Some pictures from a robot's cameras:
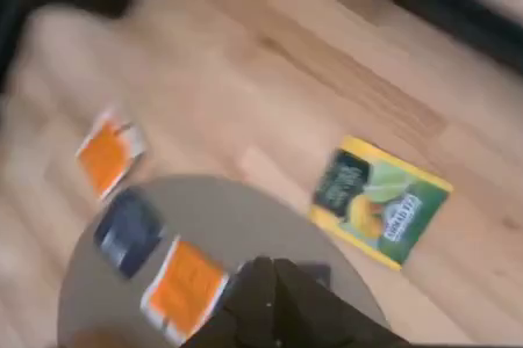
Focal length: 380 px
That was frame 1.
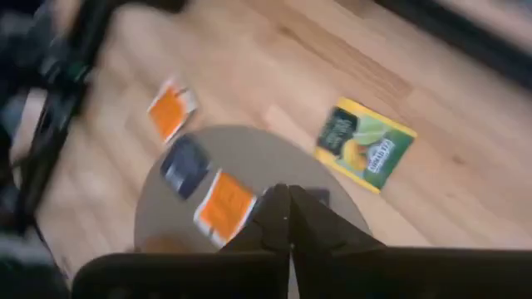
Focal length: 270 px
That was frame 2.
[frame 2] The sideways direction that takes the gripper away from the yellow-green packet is left.
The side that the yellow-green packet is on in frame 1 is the right.
